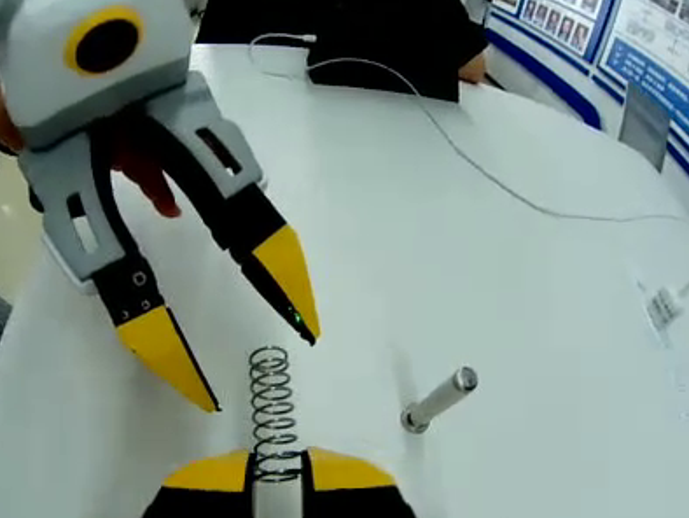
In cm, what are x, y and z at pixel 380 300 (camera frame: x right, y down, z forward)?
(2.3, 2.6, 23.7)

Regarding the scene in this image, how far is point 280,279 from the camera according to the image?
0.466 feet

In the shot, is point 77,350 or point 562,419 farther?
point 562,419

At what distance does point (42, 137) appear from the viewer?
0.325 feet

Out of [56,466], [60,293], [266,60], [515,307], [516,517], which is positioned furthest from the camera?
[266,60]

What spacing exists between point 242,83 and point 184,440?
0.421 meters

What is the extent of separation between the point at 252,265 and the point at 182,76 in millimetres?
88

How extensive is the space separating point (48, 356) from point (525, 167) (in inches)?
20.25

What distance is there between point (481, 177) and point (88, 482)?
417 millimetres

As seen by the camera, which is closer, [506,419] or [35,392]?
[35,392]

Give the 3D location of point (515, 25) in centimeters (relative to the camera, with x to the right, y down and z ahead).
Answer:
(179.1, -227.4, 282.9)

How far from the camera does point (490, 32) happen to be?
3.252 m

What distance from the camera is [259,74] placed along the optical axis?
1.480 feet

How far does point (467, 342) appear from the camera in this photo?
0.753 feet

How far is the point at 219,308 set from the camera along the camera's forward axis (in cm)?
20.6

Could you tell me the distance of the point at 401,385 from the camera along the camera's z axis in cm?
19.9

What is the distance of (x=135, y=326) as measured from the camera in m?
0.113

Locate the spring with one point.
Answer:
[271, 405]
